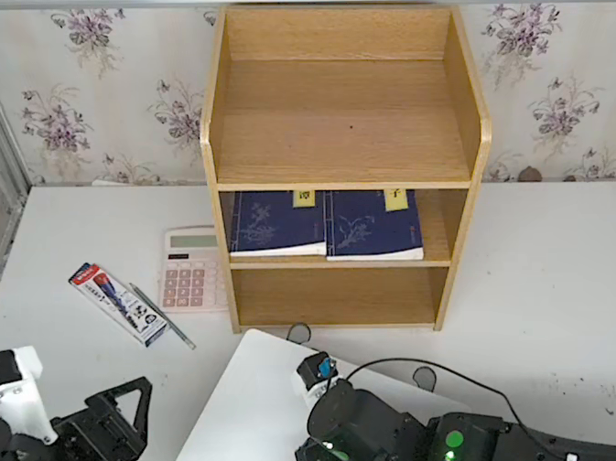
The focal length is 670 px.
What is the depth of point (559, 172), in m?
1.26
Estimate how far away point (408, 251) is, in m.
0.89
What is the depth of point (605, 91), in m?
1.14
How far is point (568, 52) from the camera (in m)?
1.08
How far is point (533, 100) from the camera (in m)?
1.16
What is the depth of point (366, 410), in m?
0.57
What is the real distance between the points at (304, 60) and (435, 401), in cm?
49.2
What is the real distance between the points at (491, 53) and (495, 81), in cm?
5.7
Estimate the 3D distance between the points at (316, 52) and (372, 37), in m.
0.08
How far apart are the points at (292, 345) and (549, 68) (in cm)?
63.8
